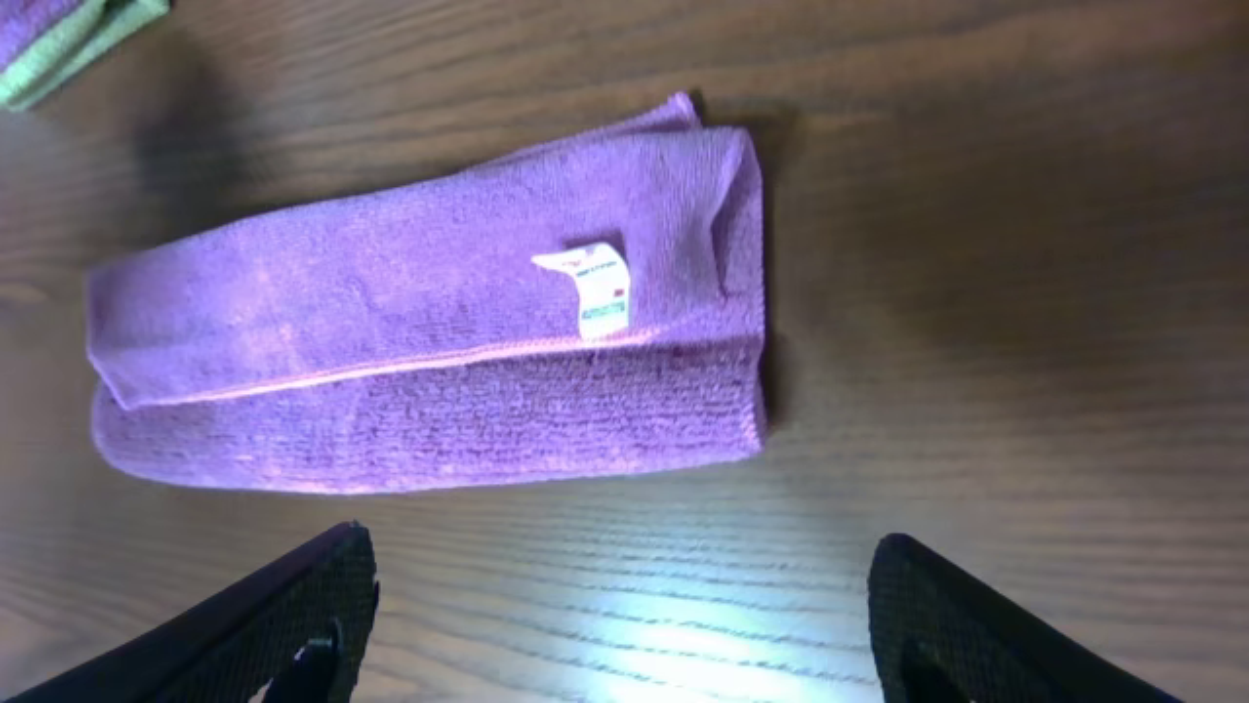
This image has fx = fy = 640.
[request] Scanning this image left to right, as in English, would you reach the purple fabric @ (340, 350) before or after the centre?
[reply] before
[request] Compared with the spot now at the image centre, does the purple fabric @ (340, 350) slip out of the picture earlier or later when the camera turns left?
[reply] later
